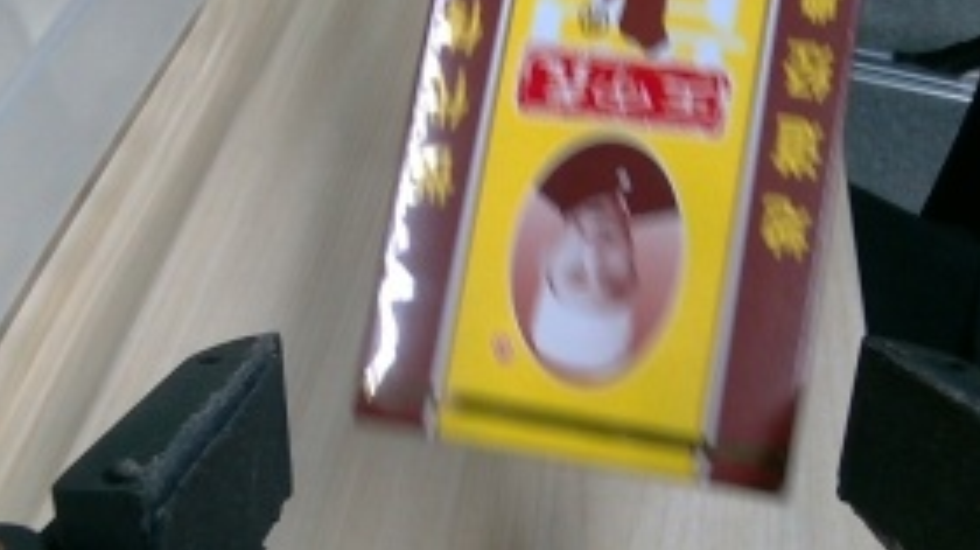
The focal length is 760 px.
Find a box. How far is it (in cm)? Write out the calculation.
Pixel: (589, 313)
Endpoints: (412, 137), (819, 205)
Apparent span = sqrt((819 - 412)**2 + (205 - 137)**2) = 413 px
True span ~ 5.6 cm
Distance = focal length * true span / apparent span = 760 * 5.6 / 413 = 10.3 cm
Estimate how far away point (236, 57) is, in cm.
25.7
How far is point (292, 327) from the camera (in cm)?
20.1
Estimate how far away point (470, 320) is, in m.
0.10
